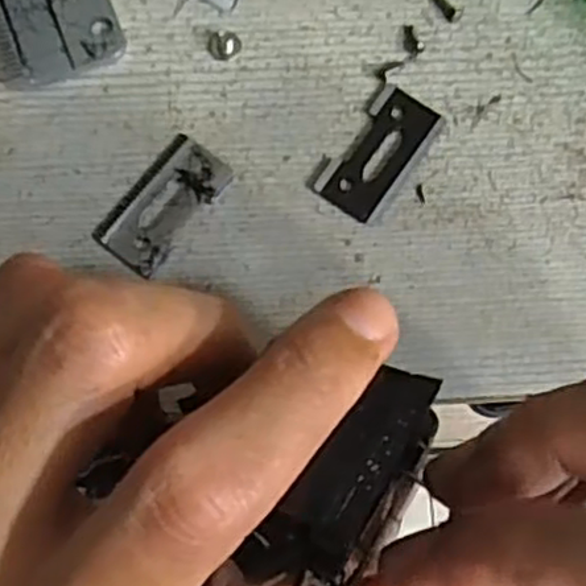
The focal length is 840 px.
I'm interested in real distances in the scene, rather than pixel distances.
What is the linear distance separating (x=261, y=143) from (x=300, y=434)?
0.14 m

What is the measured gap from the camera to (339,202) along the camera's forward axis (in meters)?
0.24

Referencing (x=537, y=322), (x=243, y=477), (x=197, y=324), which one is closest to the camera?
(x=243, y=477)

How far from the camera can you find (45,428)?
0.13 m

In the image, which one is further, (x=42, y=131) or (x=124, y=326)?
(x=42, y=131)

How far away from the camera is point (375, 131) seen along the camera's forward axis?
0.25 m

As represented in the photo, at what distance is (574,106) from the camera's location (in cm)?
25.3

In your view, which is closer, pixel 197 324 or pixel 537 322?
pixel 197 324

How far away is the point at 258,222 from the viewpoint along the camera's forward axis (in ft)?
0.80

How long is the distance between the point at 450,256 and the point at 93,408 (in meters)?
0.14

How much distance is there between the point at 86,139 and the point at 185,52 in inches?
1.56

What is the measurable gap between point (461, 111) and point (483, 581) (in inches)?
6.35

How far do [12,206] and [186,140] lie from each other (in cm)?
5.3

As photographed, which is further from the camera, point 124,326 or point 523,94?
point 523,94

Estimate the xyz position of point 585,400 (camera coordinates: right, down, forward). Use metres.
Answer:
(0.048, 0.018, 0.138)

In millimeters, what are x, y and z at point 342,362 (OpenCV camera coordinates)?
(8, 11, 136)

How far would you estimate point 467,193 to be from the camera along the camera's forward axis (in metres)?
0.25

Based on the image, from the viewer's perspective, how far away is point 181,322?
14.0cm

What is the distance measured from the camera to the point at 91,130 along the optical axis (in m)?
0.25

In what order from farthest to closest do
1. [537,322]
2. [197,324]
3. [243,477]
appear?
1. [537,322]
2. [197,324]
3. [243,477]

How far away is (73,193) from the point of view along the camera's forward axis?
24.4cm

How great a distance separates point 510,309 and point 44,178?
0.14m

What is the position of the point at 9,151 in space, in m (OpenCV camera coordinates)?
(-0.082, -0.041, 0.246)
